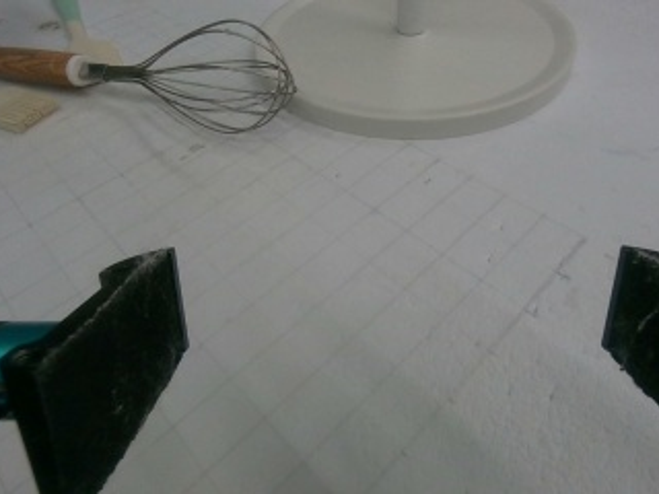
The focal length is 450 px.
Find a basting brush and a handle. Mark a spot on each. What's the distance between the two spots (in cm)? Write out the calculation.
Basting brush: pixel (11, 108), depth: about 27.4 cm
Handle: pixel (31, 66), depth: about 28.3 cm
Gap in the image plane: about 3.0 cm
Depth gap = 28.3 - 27.4 = 0.9 cm
Distance = sqrt(gap in the image plane^2 + depth gap^2) = sqrt(3.0^2 + 0.9^2) = 3.1 cm
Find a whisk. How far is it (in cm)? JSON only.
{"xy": [229, 93], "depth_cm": 28.1}
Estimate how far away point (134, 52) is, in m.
0.327
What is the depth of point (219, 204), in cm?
21.7
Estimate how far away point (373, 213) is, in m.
0.206
